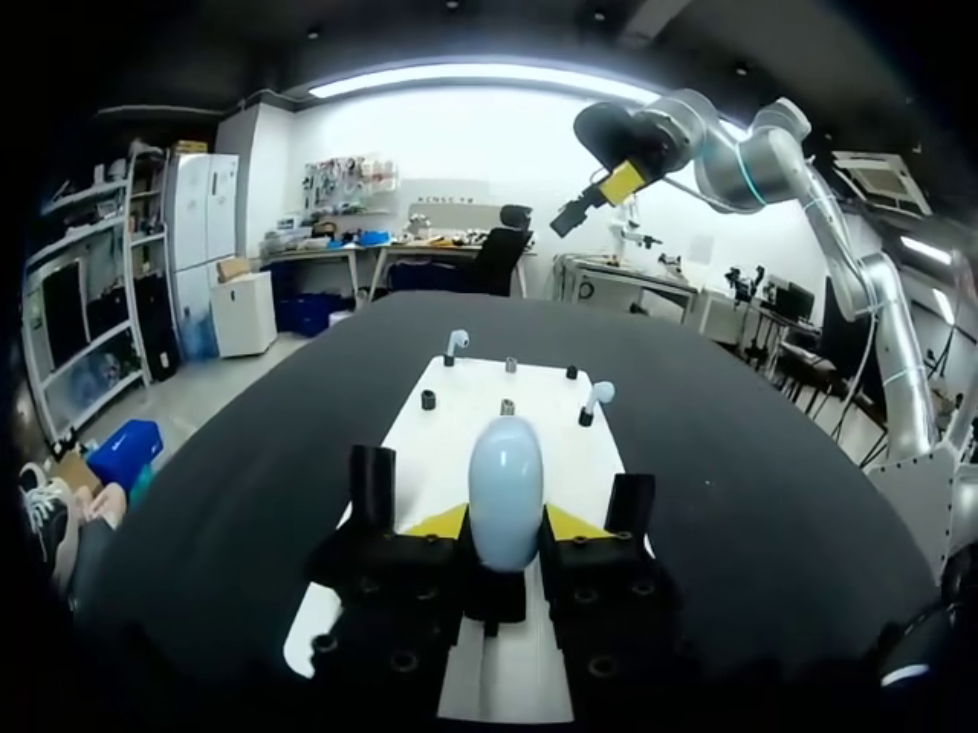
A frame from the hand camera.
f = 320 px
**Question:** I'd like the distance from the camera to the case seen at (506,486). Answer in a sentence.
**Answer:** It's about 0.092 meters away.

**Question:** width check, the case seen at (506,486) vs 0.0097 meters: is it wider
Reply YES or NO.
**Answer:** YES

